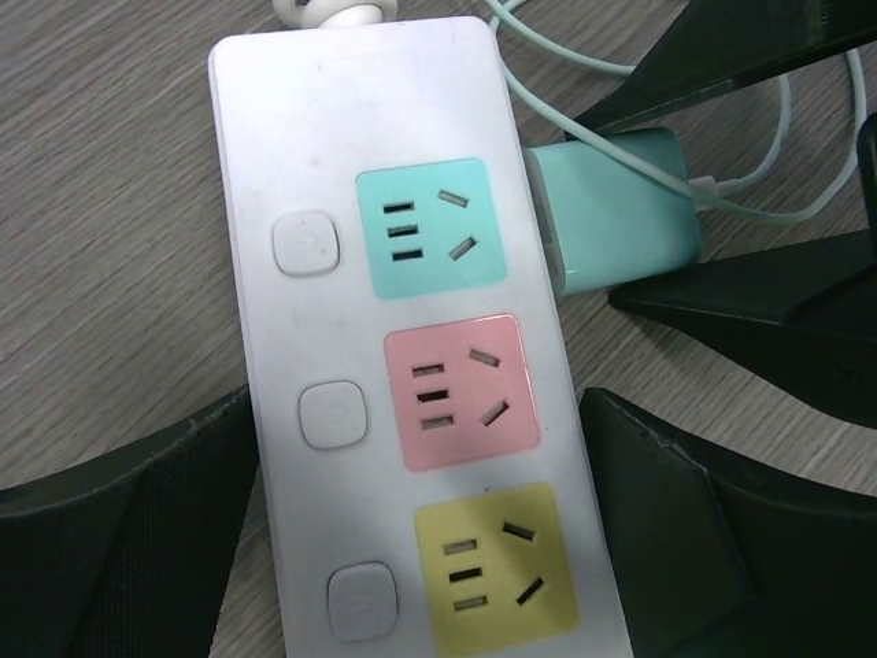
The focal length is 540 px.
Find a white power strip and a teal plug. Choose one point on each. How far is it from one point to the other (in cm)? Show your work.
White power strip: pixel (436, 531), depth ~ 12.0 cm
Teal plug: pixel (613, 226), depth ~ 14.2 cm
Difference in the image plane ~ 8.6 cm
Depth difference = 14.2 - 12.0 = 2.2 cm
Distance = sqrt(difference in the image plane**2 + depth difference**2) = sqrt(8.6**2 + 2.2**2) = 8.9 cm
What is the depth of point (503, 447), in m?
0.12
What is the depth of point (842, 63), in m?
0.20
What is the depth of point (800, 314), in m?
0.11
